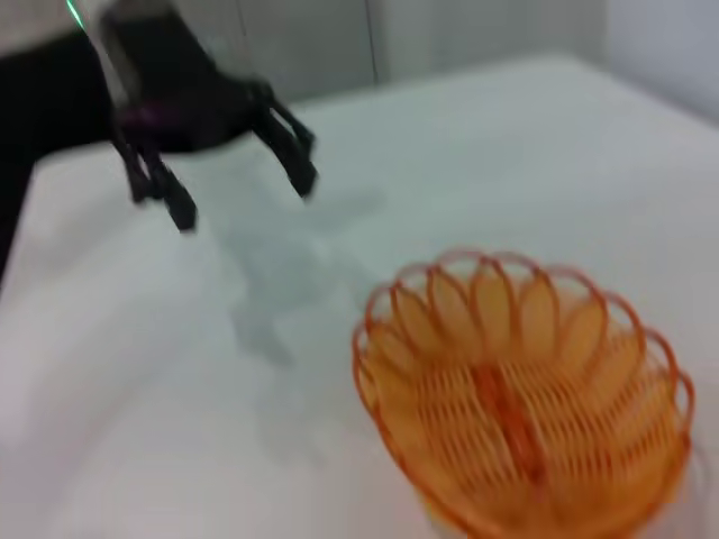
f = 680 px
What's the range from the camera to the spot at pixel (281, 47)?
Roughly 166.2 cm
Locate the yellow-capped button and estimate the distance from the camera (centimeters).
Yellow-capped button not visible
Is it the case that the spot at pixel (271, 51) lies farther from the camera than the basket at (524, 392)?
Yes
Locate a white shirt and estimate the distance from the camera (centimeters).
No white shirt in view
